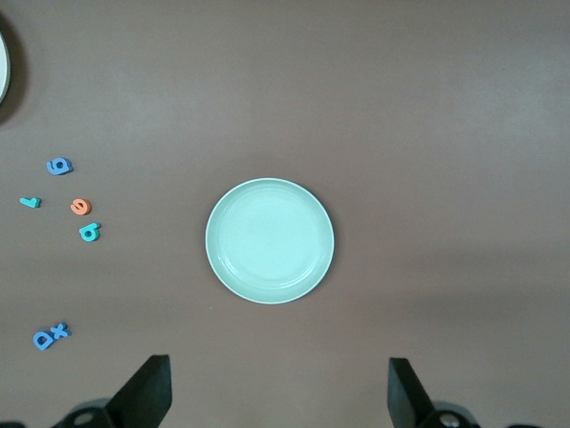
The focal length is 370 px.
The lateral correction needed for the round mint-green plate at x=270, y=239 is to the left.
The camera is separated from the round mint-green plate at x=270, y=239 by 590 millimetres.
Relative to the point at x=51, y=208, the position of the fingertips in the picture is lower.
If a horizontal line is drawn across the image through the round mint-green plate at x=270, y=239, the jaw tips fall below it.
